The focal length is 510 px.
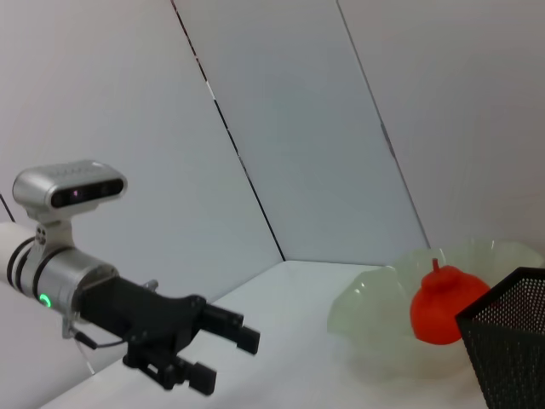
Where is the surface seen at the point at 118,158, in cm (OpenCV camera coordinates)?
(-27.9, -8.2, 90.5)

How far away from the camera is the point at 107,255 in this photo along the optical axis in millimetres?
894

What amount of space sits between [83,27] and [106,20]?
42mm

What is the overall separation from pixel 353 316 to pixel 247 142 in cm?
48.7

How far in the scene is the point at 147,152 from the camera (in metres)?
0.929

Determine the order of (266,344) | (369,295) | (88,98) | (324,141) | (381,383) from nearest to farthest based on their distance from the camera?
(381,383) → (369,295) → (266,344) → (324,141) → (88,98)

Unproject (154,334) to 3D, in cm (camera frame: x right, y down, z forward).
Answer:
(-10.2, 10.6, 42.6)

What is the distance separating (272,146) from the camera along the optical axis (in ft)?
2.973

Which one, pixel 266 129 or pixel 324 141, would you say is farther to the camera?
pixel 266 129

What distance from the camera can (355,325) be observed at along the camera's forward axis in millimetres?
555

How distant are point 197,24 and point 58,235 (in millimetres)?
564

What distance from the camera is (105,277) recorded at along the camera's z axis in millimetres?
482

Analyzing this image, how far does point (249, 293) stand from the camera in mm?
935

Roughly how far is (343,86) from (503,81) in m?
0.229

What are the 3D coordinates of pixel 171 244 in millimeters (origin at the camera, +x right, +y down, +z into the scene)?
(-196, 72, 948)

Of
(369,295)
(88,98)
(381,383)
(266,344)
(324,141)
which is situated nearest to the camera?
(381,383)

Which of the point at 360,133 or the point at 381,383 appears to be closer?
the point at 381,383

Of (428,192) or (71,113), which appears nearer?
(428,192)

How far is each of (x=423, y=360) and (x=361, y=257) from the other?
37.3 cm

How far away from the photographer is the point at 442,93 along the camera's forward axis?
57.6cm

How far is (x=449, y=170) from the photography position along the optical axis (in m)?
0.615

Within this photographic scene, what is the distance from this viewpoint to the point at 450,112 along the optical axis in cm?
57.9

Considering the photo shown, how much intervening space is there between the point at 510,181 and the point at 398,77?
0.175 meters
